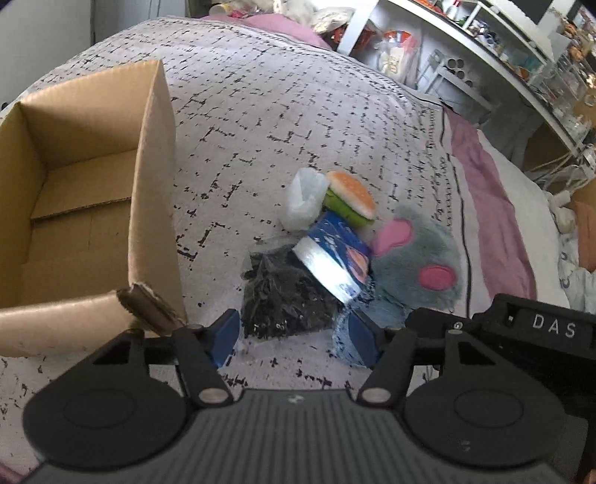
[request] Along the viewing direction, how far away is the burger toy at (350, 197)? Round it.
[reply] 23 cm
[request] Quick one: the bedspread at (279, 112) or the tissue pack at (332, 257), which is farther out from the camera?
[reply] the bedspread
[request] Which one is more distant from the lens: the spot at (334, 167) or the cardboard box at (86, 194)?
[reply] the spot at (334, 167)
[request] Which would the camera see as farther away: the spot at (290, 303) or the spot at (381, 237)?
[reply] the spot at (381, 237)
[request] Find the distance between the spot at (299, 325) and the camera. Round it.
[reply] 17 cm
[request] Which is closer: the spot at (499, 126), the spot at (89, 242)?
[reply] the spot at (89, 242)
